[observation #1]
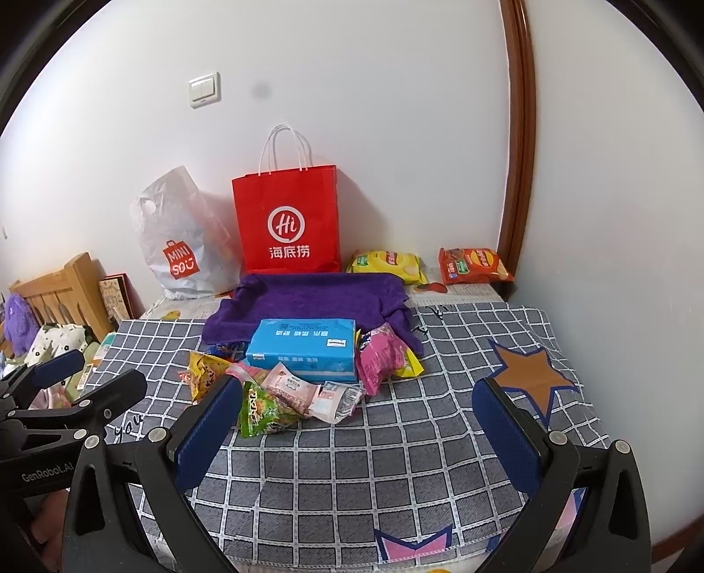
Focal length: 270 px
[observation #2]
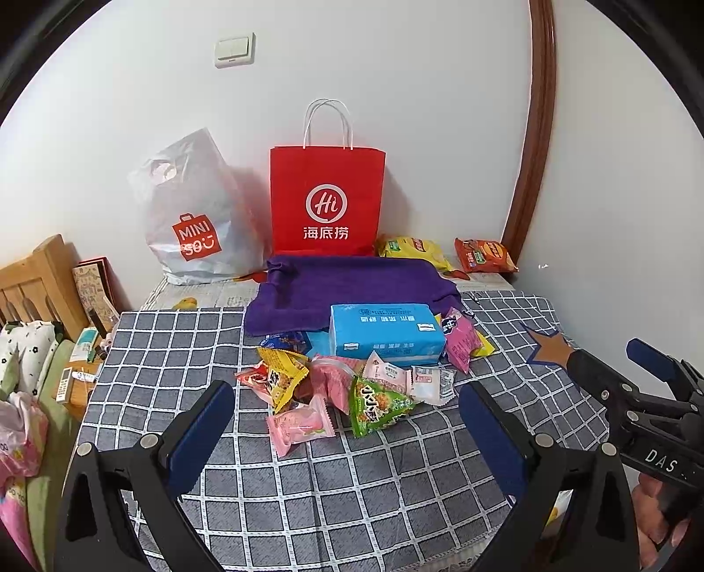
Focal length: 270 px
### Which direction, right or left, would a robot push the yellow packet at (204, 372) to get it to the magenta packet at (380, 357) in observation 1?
right

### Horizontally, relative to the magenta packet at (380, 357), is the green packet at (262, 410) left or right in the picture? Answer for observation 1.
left

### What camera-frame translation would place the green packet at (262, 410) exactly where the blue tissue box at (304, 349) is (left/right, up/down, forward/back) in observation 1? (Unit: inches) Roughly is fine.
1 inch to the right, then 2 inches up, then 3 inches forward

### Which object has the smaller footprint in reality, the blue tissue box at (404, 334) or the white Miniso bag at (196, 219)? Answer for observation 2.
the blue tissue box

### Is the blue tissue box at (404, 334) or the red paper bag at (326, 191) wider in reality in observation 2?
the red paper bag

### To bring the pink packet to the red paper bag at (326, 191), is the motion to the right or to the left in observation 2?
left

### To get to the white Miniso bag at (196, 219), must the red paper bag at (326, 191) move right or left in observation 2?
left

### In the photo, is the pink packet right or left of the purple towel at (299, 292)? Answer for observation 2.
right

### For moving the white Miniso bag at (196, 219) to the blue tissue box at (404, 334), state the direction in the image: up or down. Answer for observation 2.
down

